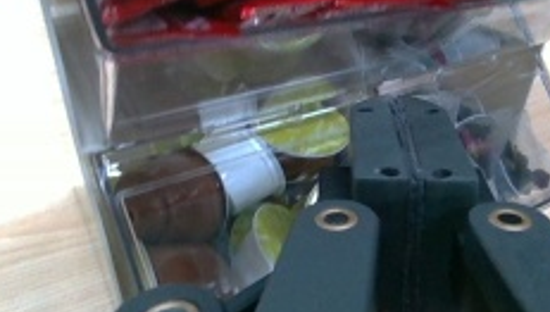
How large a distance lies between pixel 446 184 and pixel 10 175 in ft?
1.067

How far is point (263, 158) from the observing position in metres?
0.254

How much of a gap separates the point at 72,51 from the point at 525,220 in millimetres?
142

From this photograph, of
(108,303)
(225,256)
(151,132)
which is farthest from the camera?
(108,303)

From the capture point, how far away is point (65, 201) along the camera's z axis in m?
0.339

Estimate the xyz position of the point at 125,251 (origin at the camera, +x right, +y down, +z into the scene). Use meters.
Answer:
(-0.055, 0.036, 0.206)

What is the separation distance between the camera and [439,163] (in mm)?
90

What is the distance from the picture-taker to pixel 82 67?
0.169 metres

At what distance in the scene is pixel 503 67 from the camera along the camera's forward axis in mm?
300

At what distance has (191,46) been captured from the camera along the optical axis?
0.129m

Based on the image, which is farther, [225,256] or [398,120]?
[225,256]

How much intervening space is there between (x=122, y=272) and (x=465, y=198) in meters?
0.167

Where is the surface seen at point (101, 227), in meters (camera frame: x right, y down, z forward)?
(-0.066, 0.028, 0.214)

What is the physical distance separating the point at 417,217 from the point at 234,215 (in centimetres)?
17.2

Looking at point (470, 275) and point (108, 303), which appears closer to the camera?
point (470, 275)

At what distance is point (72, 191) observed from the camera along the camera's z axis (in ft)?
1.128

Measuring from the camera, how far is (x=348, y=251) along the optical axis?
69mm

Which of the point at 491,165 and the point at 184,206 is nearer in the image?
the point at 184,206

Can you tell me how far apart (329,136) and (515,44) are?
0.116 meters

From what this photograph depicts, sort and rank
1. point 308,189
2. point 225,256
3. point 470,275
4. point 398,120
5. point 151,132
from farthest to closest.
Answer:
1. point 308,189
2. point 225,256
3. point 151,132
4. point 398,120
5. point 470,275

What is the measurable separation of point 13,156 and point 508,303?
0.355 meters

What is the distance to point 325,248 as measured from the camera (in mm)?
70

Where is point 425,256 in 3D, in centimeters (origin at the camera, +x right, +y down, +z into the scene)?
(2.6, 1.7, 8.8)
